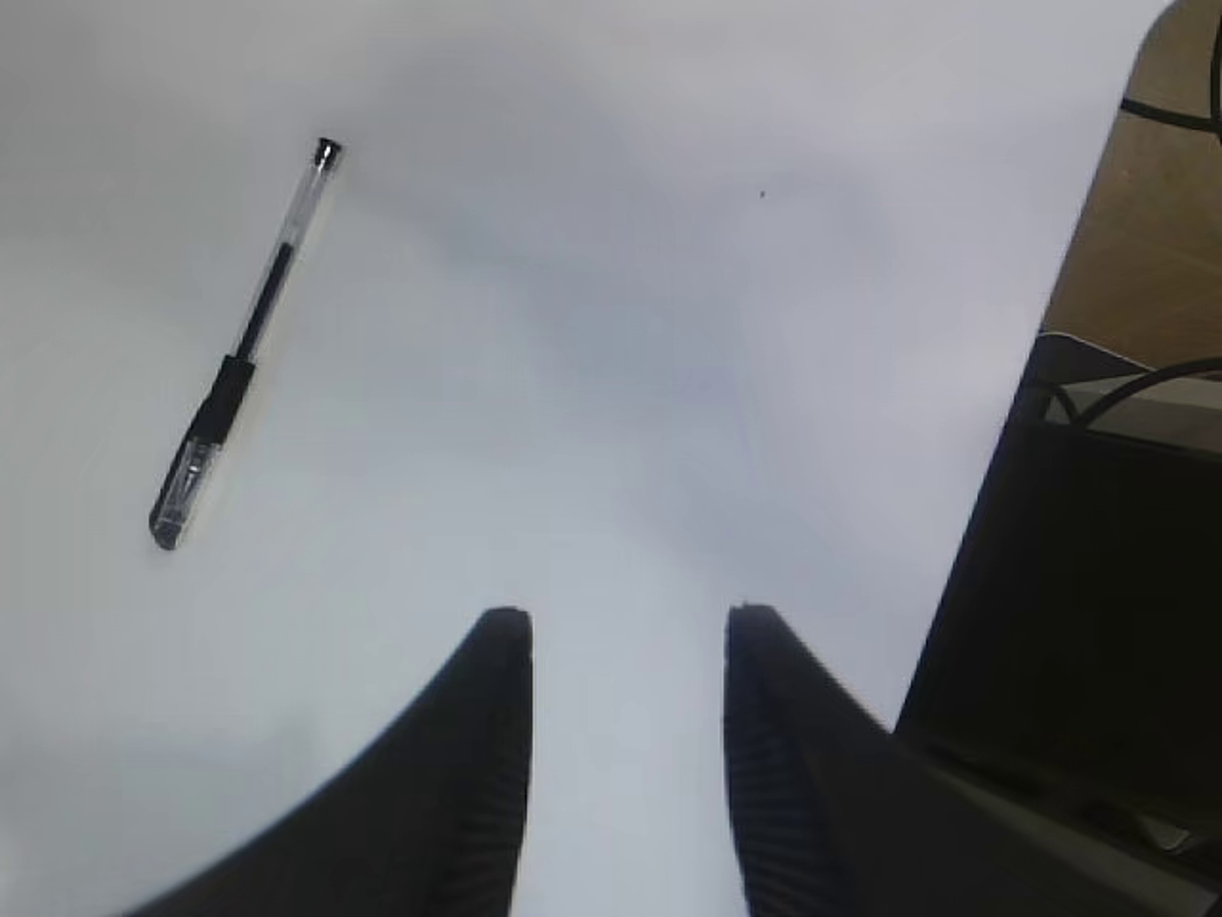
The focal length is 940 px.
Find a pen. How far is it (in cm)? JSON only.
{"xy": [205, 434], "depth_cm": 32.1}
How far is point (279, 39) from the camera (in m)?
0.342
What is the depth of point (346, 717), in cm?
31.3
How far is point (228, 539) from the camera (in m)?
0.322
